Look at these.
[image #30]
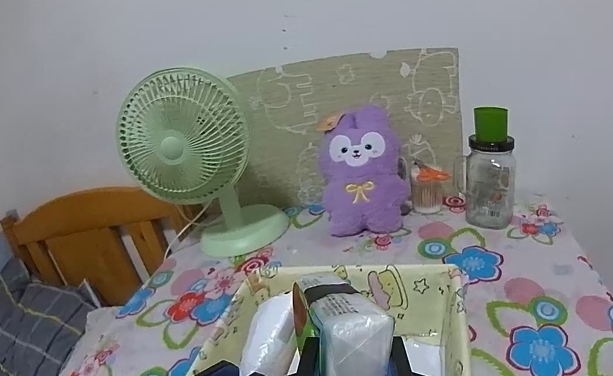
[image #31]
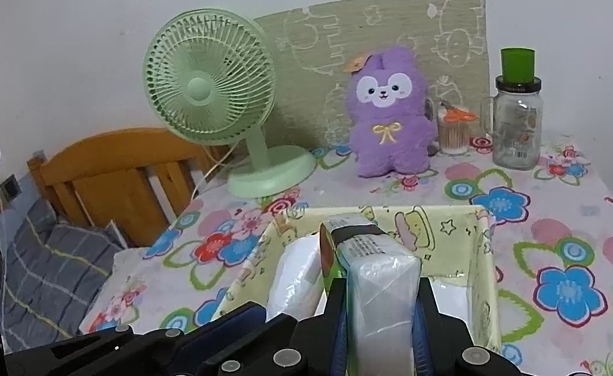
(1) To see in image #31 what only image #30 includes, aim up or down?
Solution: up
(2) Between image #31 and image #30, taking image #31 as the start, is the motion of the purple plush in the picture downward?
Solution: yes
